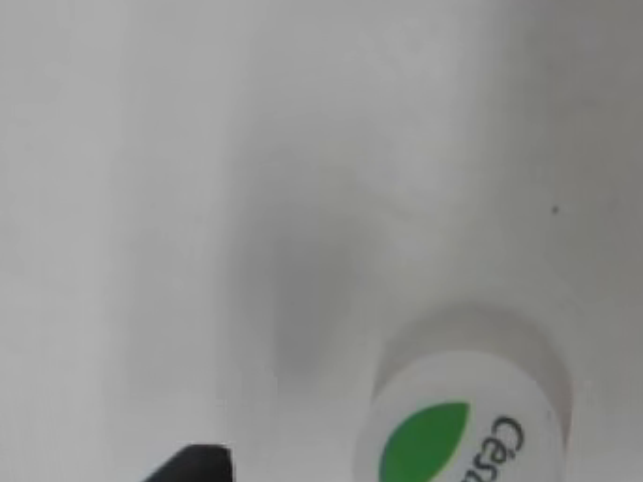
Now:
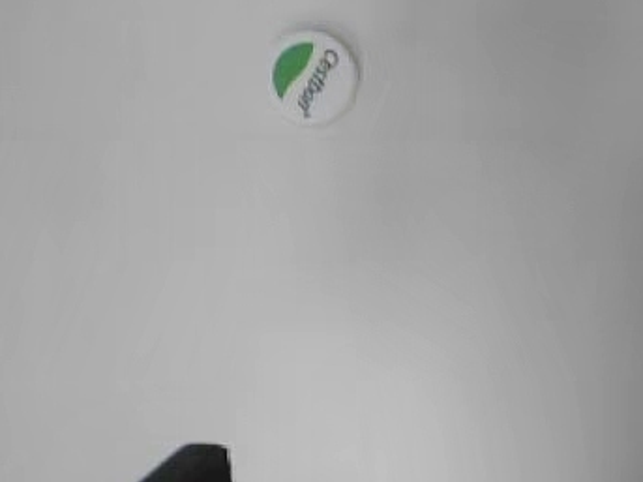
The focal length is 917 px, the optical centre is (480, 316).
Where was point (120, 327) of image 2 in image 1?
out of view
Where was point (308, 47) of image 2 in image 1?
[457, 413]
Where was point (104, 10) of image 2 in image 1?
[27, 336]
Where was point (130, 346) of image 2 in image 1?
out of view
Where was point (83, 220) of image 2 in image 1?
out of view
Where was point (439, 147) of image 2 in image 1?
out of view
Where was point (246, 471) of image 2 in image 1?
out of view
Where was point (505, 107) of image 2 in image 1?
out of view
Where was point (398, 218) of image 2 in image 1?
out of view
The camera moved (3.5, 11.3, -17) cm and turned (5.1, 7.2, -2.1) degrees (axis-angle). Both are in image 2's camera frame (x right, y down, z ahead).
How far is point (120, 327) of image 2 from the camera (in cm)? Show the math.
In image 1: out of view, so can't triangulate
Depth ~ 31.6 cm
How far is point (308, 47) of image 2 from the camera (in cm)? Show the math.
In image 1: (457, 413)
Lens distortion: small
With the camera's turn undone = (457, 413) rotated by (-5.1, -7.2, 2.1) degrees = (334, 495)
Disparity in y = 495 - 47 = 448 px
Pixels from centre = 495 - 316 = 179 px
Depth = (focal length * move down - pixels from centre * move ahead) / disparity = (917 * 11.3 - 179 * (-17)) / 448 = (10362.1 - (-3043)) / 448 = 13405.1 / 448 = 29.9 cm
